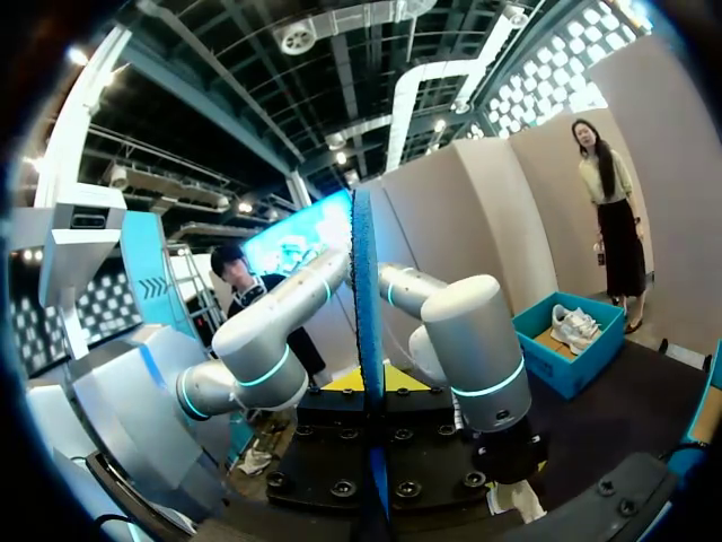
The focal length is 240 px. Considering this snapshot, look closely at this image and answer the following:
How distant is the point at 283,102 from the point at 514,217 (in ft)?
15.420

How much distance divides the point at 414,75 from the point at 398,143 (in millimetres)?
2553

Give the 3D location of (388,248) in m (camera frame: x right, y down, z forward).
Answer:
(0.102, -0.252, 2.053)

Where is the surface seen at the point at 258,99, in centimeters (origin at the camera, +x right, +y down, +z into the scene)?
(-227.3, -343.0, 319.5)

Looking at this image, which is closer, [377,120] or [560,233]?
[560,233]

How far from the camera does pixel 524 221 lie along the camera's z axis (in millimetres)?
1747

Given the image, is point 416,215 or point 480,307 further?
point 416,215

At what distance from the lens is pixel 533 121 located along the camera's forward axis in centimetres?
352.2

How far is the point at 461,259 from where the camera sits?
1838 millimetres

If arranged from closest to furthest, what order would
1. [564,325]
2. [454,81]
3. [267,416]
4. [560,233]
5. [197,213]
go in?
1. [564,325]
2. [560,233]
3. [267,416]
4. [454,81]
5. [197,213]

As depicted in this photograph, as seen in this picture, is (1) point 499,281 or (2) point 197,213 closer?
(1) point 499,281

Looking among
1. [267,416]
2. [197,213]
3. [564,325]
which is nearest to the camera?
[564,325]

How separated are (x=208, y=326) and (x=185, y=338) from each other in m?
2.184

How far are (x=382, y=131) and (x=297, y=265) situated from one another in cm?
549.8

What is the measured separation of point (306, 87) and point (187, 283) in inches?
162.80

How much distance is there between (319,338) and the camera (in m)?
2.183

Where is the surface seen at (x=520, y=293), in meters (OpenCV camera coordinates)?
(1.209, 0.126, 1.738)

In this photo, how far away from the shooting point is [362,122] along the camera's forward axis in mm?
4749

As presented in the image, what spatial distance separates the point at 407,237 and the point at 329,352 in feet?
4.288

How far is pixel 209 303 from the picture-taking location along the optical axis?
2.038 m

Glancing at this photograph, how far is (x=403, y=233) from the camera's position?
1.980 m

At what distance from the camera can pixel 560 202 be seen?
63.00 inches

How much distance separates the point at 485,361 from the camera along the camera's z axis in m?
0.211
